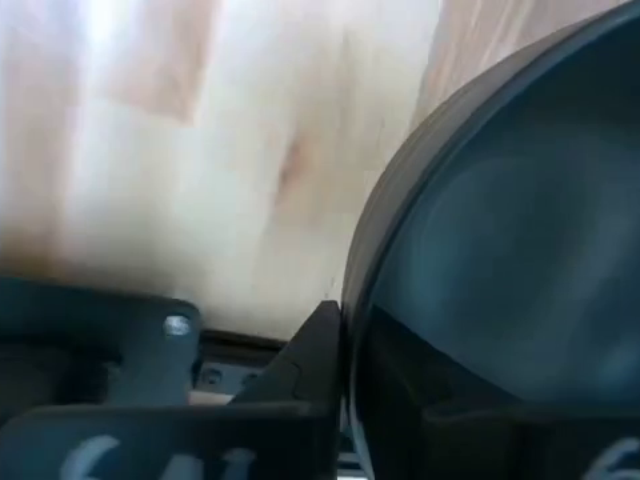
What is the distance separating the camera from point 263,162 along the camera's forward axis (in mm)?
195

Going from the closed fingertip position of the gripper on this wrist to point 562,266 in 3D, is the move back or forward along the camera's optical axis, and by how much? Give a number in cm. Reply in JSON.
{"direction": "forward", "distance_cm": 2.4}

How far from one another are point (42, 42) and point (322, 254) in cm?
14.7

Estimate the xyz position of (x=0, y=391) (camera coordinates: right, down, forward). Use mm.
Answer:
(-110, 52, 143)

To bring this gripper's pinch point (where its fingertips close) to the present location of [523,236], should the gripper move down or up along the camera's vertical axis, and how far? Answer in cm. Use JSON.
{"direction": "up", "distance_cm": 2.1}

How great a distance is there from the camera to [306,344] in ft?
0.257

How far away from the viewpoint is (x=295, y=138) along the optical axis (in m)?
0.195

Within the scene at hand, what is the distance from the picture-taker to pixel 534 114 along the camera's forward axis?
0.107 metres

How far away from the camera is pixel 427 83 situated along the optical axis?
0.661 ft

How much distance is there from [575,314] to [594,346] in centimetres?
1.3

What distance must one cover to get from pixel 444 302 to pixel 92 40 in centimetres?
15.9

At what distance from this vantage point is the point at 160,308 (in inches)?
7.35

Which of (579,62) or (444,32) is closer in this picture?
(579,62)

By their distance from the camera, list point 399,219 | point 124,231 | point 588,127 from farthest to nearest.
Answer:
point 124,231, point 588,127, point 399,219

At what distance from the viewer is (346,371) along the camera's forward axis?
3.42 inches

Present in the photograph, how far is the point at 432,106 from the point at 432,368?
16.5cm

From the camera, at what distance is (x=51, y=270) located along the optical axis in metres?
0.188

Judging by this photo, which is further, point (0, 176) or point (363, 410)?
point (0, 176)

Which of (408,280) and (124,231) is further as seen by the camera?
(124,231)

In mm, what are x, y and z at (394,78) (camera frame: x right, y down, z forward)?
(33, -73, 197)

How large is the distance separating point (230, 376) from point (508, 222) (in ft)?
0.492

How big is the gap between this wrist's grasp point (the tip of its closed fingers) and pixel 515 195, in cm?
5.9

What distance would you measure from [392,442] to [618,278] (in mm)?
105

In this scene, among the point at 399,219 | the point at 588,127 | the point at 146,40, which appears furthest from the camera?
the point at 146,40

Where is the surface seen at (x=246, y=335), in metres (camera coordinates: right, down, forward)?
(-0.039, 0.050, 0.226)

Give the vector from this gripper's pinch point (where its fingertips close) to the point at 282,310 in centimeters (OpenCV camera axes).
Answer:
(-2.6, 1.7, 11.6)

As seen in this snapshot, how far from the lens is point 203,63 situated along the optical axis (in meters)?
0.174
